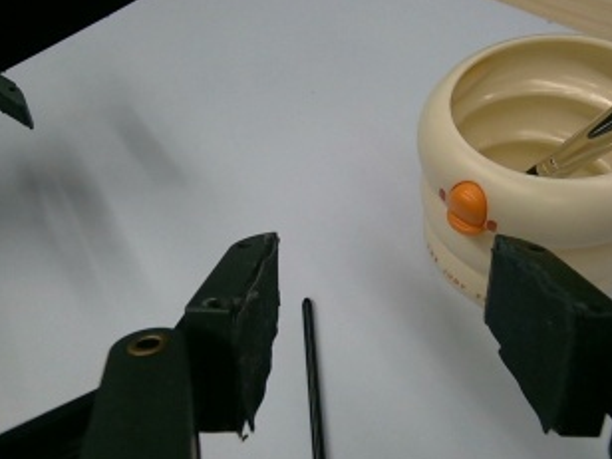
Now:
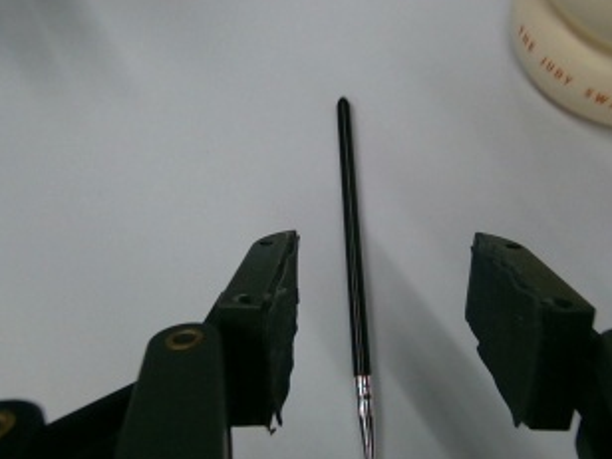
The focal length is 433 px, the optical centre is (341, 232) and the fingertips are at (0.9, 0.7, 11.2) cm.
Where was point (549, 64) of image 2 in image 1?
[449, 274]
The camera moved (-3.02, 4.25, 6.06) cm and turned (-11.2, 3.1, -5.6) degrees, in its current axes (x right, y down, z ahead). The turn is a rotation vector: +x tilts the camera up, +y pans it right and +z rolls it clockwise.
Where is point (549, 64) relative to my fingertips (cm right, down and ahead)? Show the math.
In image 1: (449, 274)
Lens distortion: small
With the camera's turn undone = (449, 274) rotated by (11.2, -3.1, 5.6) degrees = (424, 198)
Shift in y = 198 - 64 = 134 px
Pixels from centre = 198 - 232 = -34 px
Depth = (focal length · move down - pixels from centre · move ahead) / shift = (433 · 4.25 - (-34) · 6.06) / 134 = (1840.25 - (-206.04)) / 134 = 2046.29 / 134 = 15.3 cm
Right of the camera = (x - centre x) · depth / focal length = (549 - 341) · 15.3 / 433 = 7.3 cm
Down from the camera = (y - centre y) · depth / focal length = (64 - 232) · 15.3 / 433 = -5.9 cm
From the fingertips = (right, down, depth) - fingertips = (7.3, -5.9, 15.3) - (0.9, 0.7, 11.2) = (6.4, -6.6, 4.1) cm
If I closed now, would that point be between the fingertips? no
